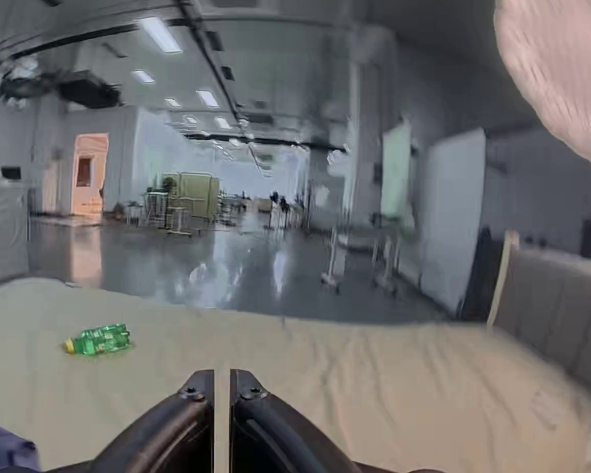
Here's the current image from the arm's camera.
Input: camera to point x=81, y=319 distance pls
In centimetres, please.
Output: Somewhere near 63.5 centimetres.
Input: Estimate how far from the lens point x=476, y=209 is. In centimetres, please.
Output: Looks like 255.1 centimetres.
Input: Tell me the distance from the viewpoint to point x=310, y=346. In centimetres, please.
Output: Its depth is about 78.0 centimetres.
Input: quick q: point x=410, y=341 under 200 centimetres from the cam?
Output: Yes
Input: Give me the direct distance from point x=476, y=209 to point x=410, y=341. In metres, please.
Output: 2.236 metres
